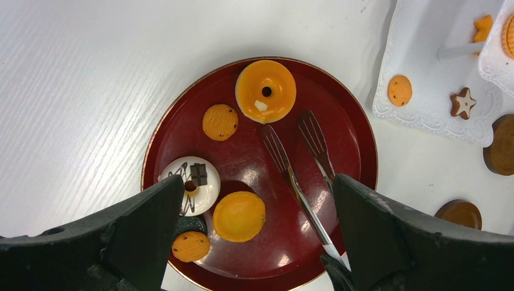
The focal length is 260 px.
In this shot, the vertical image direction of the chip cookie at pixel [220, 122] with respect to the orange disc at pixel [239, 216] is up.
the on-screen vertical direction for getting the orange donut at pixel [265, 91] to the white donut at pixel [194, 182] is down
